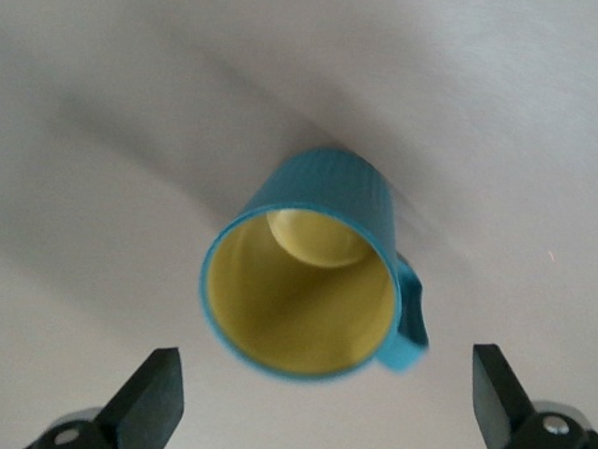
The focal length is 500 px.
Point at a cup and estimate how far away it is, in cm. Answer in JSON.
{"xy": [306, 276], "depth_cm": 27.1}
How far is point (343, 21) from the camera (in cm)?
24.6
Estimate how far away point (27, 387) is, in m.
0.34
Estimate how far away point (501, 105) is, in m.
0.25
